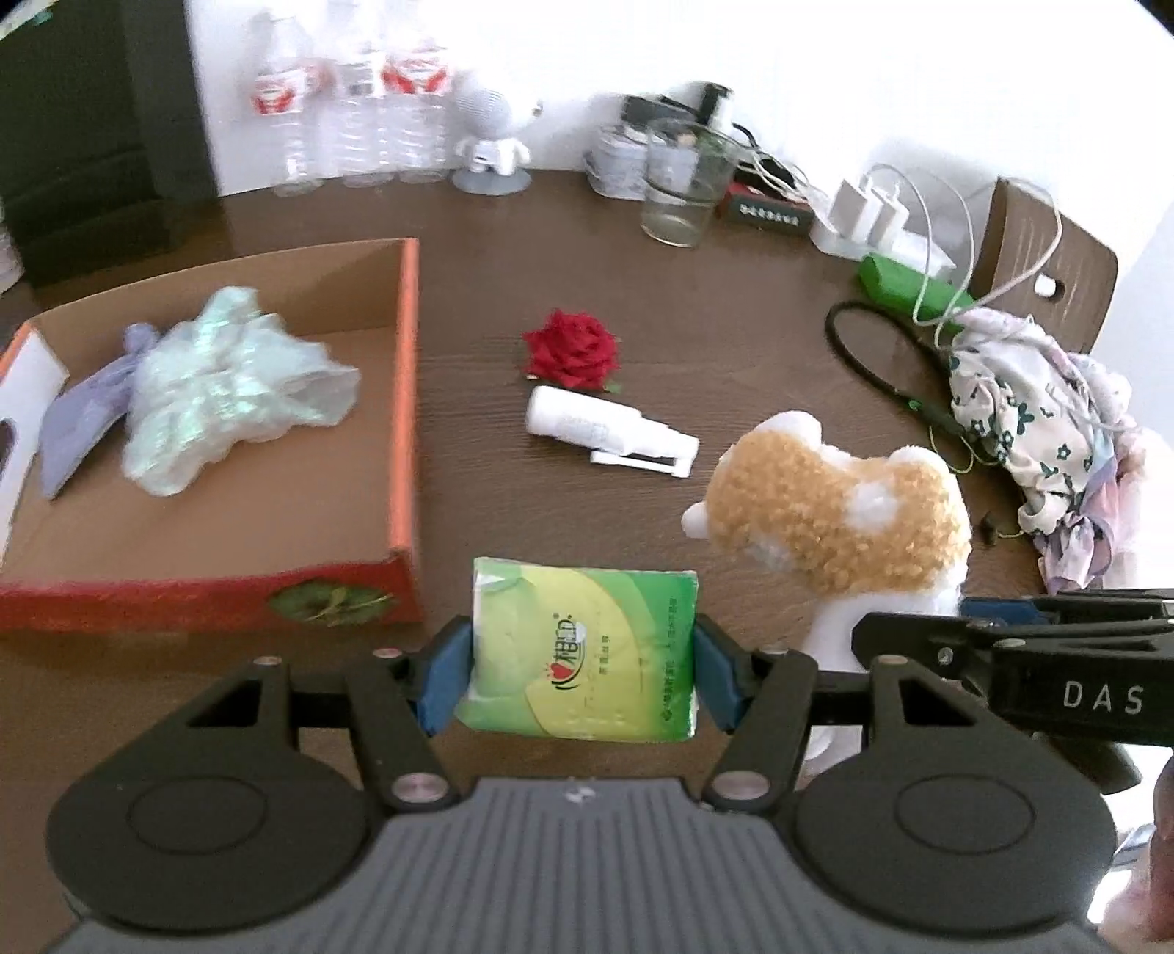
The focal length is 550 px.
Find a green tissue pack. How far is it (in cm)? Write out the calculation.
Pixel: (582, 649)
Edge pixels: (575, 740), (587, 568)
Size in pixels = √((587 - 575)² + (740 - 568)²) = 172 px
Actual size ≈ 4.6 cm
Distance from the camera = focal length · actual size / size in pixels = 550 · 4.6 / 172 = 14.7 cm
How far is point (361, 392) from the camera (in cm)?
32.1
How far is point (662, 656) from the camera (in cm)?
13.6
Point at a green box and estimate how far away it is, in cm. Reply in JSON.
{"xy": [910, 282], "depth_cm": 47.3}
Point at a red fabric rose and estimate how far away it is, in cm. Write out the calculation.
Pixel: (573, 348)
Edge pixels: (525, 346), (618, 356)
Size in pixels = √((618 - 525)² + (356 - 346)²) = 94 px
Actual size ≈ 6.0 cm
Distance from the camera = focal length · actual size / size in pixels = 550 · 6.0 / 94 = 35.1 cm
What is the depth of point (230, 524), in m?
0.260
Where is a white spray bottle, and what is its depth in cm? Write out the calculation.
Pixel: (608, 434)
Edge pixels: (526, 411), (695, 457)
Size in pixels = √((695 - 526)² + (457 - 411)²) = 175 px
Actual size ≈ 10.1 cm
Distance from the camera = focal length · actual size / size in pixels = 550 · 10.1 / 175 = 31.7 cm
